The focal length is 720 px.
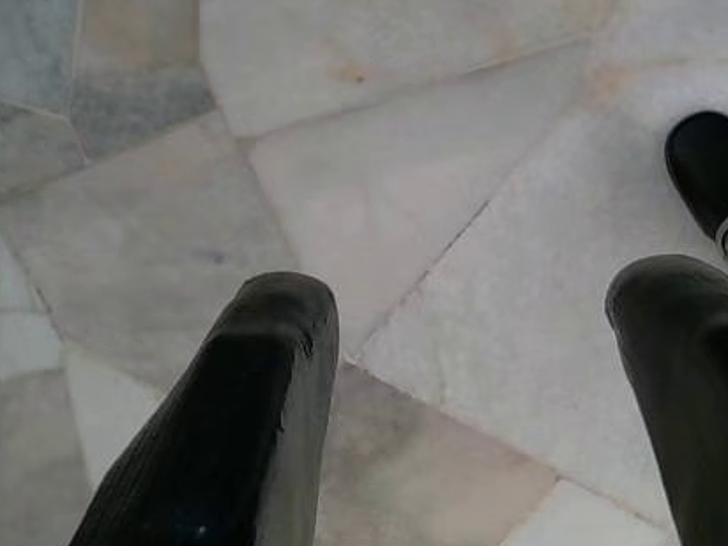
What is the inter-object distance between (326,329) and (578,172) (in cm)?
56.1

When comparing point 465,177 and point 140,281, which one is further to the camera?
point 140,281

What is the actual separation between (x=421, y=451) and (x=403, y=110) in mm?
334

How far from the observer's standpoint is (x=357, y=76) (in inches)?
26.10

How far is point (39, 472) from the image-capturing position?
3.005 feet

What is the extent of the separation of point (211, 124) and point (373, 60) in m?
0.180

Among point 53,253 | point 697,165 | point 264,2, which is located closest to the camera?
point 697,165

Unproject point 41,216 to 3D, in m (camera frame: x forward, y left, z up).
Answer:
(0.827, 0.352, 0.062)

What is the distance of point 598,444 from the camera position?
2.156 feet

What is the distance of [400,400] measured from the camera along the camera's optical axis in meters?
0.717

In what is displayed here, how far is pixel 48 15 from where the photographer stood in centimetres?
76.5

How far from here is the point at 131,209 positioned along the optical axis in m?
0.780

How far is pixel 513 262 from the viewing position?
0.649 meters

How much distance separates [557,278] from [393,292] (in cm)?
15.7

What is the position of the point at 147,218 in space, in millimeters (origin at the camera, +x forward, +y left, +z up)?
(776, 224, 57)

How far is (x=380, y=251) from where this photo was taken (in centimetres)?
69.2

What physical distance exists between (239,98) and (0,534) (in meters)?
0.652

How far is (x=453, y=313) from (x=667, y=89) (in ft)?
0.900

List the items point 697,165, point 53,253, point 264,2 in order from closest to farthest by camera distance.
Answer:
1. point 697,165
2. point 264,2
3. point 53,253

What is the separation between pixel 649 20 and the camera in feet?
1.871

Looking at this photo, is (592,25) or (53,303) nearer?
(592,25)

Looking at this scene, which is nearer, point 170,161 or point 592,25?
point 592,25

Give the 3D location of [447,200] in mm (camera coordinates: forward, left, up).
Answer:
(658, -78, 66)
